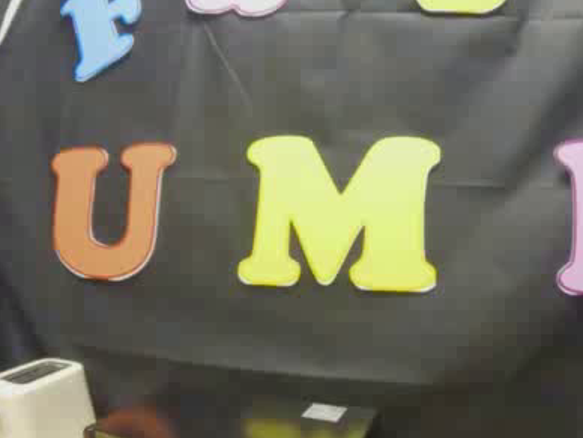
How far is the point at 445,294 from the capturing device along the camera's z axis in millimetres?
768

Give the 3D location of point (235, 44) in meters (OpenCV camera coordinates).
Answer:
(-0.134, -0.416, 0.948)

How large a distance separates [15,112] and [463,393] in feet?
4.201

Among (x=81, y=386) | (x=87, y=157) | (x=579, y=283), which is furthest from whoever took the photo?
(x=87, y=157)

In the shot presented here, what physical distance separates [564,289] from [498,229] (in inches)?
6.52

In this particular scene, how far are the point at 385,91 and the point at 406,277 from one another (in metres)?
0.394

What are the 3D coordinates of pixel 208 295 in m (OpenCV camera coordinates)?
(-0.161, 0.159, 0.890)

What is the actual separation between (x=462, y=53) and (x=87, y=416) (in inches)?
41.70

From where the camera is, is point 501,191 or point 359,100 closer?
point 501,191

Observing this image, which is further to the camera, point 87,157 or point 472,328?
point 87,157

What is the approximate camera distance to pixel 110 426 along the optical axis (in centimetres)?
53.1

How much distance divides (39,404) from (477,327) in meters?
0.800

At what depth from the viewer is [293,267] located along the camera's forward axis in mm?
860

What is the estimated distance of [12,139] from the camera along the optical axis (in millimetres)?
1072

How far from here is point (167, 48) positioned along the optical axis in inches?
38.12

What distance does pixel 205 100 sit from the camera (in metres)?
0.935

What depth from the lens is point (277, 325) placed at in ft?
2.788

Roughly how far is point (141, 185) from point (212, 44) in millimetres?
364

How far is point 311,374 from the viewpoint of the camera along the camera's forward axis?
0.815 metres

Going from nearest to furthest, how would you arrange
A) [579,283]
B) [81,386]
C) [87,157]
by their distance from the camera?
[579,283] < [81,386] < [87,157]

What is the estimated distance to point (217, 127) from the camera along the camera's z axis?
3.033 ft

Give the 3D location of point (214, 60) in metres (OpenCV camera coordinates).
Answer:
(-0.175, -0.376, 0.953)

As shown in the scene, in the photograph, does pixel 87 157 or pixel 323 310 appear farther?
pixel 87 157
